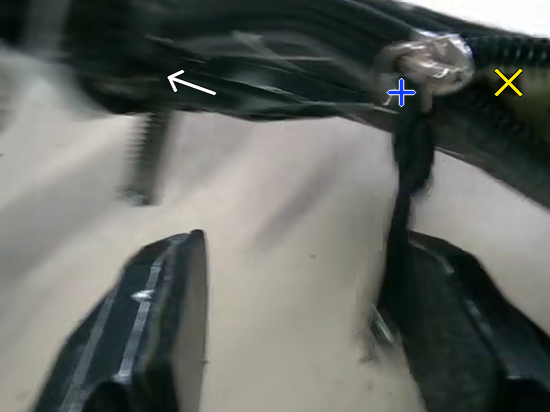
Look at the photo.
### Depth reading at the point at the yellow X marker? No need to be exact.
77 mm

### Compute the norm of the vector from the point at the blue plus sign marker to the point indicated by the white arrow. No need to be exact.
76 mm

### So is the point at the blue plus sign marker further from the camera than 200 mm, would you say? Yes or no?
No

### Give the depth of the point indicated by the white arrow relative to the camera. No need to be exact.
133 mm

